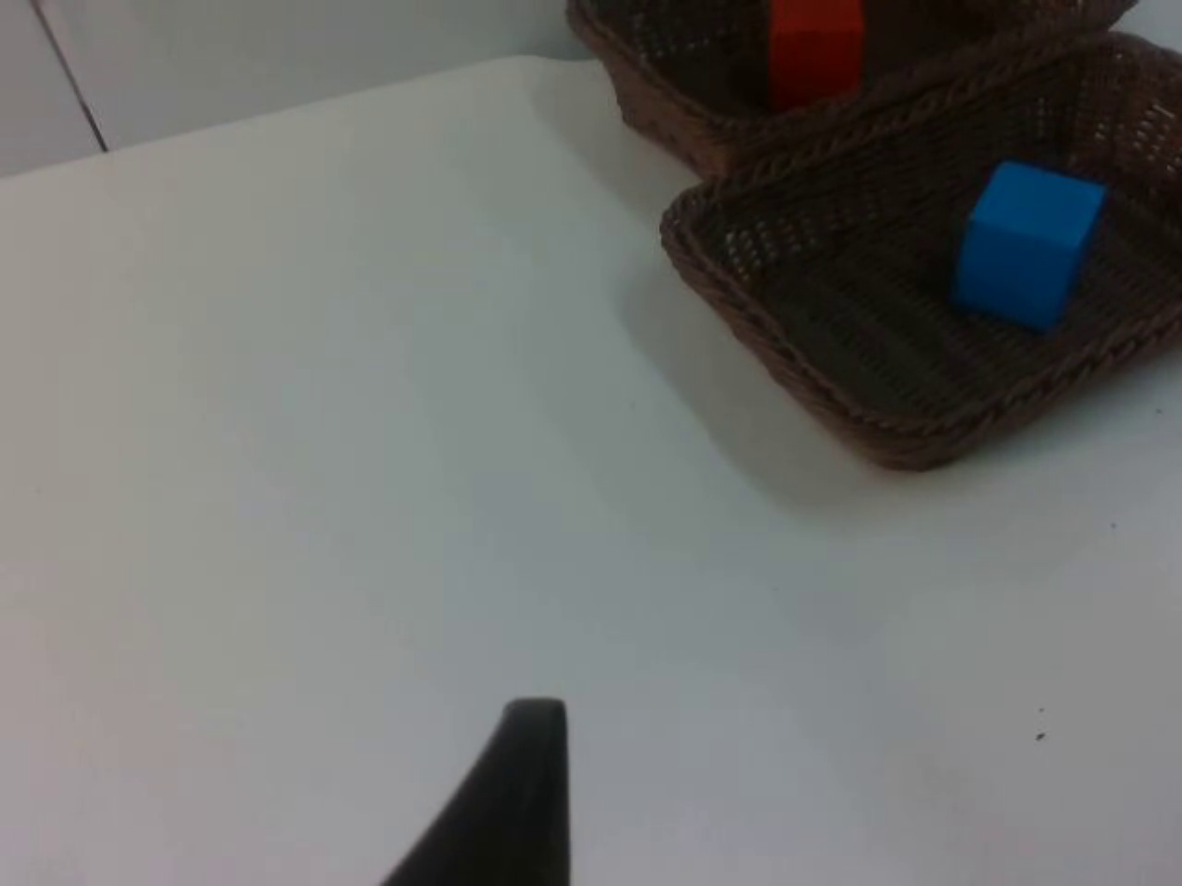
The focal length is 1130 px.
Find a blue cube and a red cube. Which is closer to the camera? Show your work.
Blue cube: pixel (1031, 222), depth: about 51.1 cm
Red cube: pixel (819, 35), depth: about 61.7 cm
Depths: 51.1 < 61.7
Answer: blue cube
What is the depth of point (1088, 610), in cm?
45.7
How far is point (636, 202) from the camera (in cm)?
64.7
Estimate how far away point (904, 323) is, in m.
0.55
